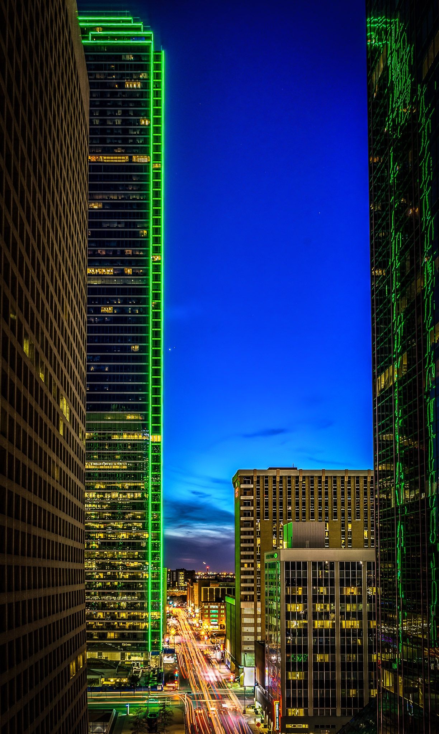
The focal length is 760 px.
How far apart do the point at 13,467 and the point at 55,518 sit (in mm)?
26645

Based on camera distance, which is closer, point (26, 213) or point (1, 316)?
point (1, 316)

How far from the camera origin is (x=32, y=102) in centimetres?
5953

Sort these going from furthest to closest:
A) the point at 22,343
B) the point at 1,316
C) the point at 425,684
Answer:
the point at 425,684, the point at 22,343, the point at 1,316

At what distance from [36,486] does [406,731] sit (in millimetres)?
42346

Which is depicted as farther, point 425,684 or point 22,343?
point 425,684

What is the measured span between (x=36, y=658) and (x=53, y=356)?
2995 cm

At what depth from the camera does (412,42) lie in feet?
249

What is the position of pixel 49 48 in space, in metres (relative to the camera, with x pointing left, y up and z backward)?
(15.77, 29.56, -70.81)

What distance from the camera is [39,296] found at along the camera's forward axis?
218 ft

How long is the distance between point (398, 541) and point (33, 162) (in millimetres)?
50974

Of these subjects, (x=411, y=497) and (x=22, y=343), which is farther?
(x=411, y=497)

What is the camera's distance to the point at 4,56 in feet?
155

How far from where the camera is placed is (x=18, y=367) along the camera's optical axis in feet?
181

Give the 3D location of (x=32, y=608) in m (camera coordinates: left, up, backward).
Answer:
(14.69, -18.96, -59.78)

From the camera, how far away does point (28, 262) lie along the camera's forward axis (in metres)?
59.5

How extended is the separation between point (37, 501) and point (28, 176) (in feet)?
87.4

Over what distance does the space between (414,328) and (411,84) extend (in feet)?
80.9

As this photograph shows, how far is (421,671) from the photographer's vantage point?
6981 centimetres

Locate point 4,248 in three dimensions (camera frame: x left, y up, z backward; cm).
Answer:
(1389, 767, -4919)

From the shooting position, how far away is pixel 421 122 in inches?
2891

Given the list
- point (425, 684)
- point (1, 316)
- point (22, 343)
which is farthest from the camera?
point (425, 684)

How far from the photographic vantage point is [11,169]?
169 feet
